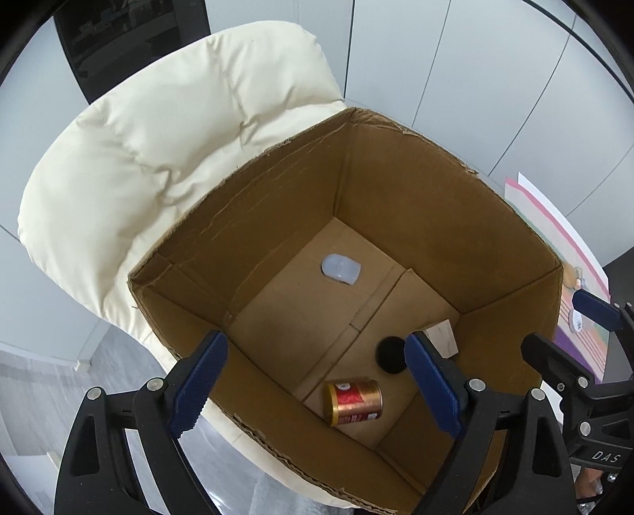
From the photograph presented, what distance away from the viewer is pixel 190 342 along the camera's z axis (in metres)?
0.157

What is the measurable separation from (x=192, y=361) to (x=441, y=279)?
35.3cm

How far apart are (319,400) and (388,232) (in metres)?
0.262

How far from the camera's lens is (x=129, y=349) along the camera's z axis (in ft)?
2.295

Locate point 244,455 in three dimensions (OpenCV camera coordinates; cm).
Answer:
(-7.1, 18.9, 18.4)

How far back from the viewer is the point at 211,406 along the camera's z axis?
0.660ft

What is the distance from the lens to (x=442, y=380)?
0.240ft

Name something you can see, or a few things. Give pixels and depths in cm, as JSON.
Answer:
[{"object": "cream cushioned chair", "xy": [159, 150], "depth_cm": 22.5}, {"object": "small beige box", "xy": [442, 336], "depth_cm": 28.9}, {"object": "open cardboard box", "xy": [416, 222], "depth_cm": 29.5}, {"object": "black disc", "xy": [390, 354], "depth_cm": 31.9}]

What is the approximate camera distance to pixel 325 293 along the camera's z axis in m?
0.362

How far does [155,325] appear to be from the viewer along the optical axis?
4.96 inches

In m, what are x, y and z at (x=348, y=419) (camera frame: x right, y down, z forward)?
(0.038, 0.178, 0.244)

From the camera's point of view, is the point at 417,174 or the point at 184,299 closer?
the point at 184,299

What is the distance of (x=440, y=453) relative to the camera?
0.163 m

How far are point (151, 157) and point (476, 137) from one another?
48.60 inches

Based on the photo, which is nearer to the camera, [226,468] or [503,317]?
[503,317]

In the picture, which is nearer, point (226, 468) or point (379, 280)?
point (379, 280)

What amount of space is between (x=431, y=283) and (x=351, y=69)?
123.2 cm

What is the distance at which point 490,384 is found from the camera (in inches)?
7.15
